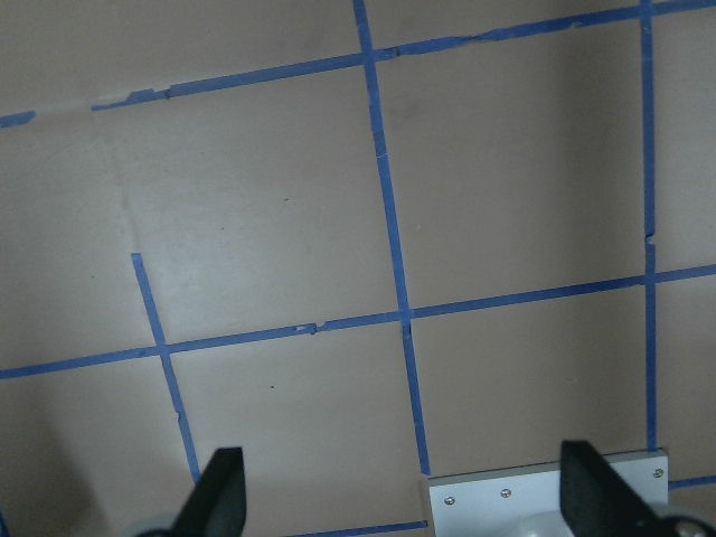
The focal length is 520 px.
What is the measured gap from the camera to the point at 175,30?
44.5 centimetres

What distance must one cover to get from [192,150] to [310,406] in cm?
27.9

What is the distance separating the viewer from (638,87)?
0.453 m

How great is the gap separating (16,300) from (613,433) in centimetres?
62.4

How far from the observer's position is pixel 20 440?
1.825ft

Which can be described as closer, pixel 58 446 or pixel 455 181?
pixel 455 181

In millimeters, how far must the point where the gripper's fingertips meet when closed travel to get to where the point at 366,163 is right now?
349

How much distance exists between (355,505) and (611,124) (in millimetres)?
465

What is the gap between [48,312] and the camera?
0.516 metres

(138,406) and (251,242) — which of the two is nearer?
(251,242)

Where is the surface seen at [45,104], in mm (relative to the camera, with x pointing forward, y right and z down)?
(463, -281, -147)

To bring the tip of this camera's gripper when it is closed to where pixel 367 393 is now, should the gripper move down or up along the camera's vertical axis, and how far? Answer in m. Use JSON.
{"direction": "down", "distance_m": 0.071}

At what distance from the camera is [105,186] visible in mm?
482

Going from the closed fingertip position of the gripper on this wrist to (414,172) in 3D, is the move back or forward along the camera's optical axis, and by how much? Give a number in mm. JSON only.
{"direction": "forward", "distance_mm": 315}

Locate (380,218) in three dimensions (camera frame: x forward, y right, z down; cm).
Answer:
(48.7, 1.9, -4.7)

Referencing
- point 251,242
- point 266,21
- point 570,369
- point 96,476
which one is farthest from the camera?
point 96,476

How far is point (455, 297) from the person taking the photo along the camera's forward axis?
0.507 metres

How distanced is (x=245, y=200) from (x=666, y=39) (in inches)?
15.51

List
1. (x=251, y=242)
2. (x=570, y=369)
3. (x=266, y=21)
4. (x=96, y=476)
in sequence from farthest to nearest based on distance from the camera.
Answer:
(x=96, y=476)
(x=570, y=369)
(x=251, y=242)
(x=266, y=21)

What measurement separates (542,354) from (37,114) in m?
0.526

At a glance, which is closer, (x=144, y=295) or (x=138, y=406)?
(x=144, y=295)

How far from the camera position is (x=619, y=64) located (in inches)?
17.66

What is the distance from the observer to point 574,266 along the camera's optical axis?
498 mm

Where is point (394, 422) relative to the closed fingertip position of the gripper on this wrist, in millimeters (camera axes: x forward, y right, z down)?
(385, 24, 103)

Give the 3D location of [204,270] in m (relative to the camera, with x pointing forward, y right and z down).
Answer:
(0.503, -0.151, 0.002)

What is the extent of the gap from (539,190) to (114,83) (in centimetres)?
39.3

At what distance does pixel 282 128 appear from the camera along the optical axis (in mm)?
466
